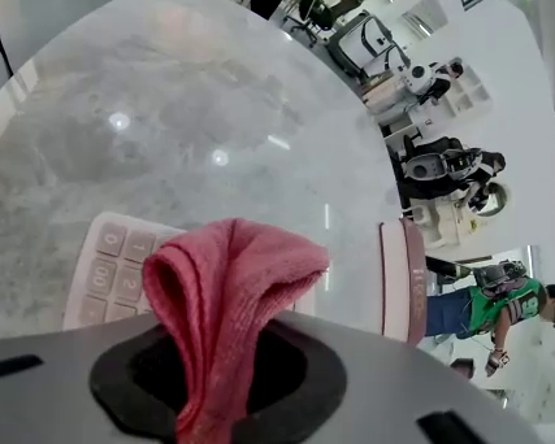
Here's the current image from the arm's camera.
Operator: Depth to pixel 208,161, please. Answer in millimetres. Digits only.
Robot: 152
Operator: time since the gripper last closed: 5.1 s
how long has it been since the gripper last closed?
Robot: 5.1 s
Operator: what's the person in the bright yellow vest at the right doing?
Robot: the vest is green, not yellow
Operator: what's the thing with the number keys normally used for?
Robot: doing calculations
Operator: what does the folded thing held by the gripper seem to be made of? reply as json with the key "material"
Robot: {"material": "fabric"}
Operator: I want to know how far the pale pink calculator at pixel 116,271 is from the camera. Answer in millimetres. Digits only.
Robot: 83
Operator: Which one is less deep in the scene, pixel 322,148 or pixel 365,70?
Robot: pixel 322,148
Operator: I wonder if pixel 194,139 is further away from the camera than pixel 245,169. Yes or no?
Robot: No
